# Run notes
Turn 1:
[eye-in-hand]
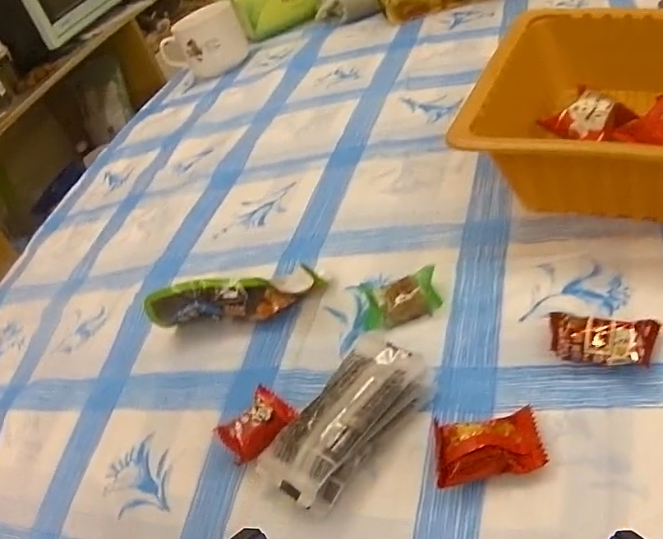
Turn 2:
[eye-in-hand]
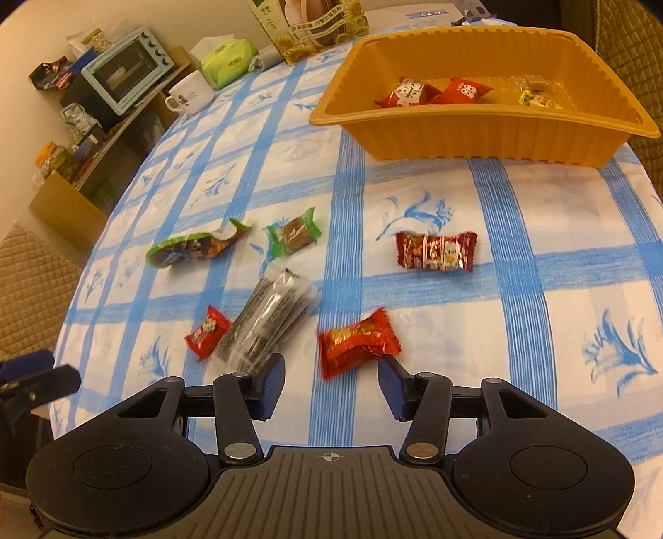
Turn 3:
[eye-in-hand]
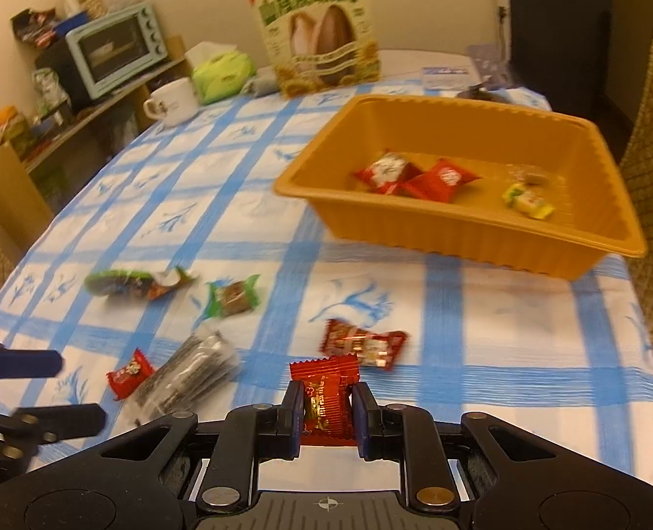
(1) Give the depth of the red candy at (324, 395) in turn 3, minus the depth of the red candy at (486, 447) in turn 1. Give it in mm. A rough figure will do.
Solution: -106 mm
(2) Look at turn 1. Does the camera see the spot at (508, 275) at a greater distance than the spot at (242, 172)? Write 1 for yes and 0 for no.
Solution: 0
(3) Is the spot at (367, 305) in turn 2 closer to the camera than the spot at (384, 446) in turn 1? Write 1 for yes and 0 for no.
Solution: 1
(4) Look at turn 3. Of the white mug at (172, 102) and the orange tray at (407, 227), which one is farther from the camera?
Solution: The white mug
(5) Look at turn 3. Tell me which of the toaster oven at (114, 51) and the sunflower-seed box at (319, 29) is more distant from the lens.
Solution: The toaster oven
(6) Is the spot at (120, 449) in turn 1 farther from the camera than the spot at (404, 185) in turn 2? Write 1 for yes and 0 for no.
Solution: 1
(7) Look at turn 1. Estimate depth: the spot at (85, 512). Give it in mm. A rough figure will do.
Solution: 319 mm
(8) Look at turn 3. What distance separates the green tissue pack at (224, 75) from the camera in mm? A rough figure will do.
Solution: 706 mm
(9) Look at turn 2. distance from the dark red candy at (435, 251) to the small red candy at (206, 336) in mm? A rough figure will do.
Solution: 170 mm
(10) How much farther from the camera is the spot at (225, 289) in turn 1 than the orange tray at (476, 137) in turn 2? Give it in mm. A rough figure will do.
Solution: 170 mm
